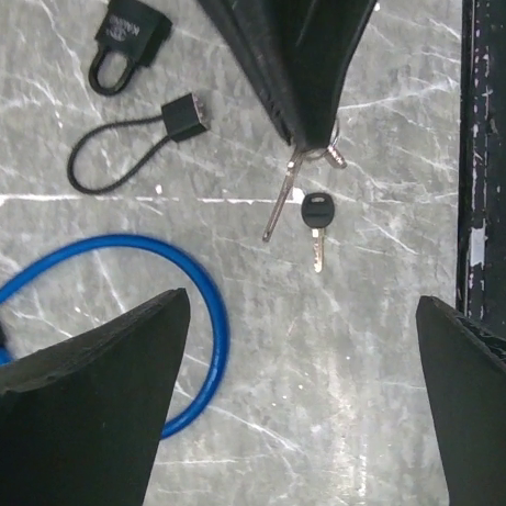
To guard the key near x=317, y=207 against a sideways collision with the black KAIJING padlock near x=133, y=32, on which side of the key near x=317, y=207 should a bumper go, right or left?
left
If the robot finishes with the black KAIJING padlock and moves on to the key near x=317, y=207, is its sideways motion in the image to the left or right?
right
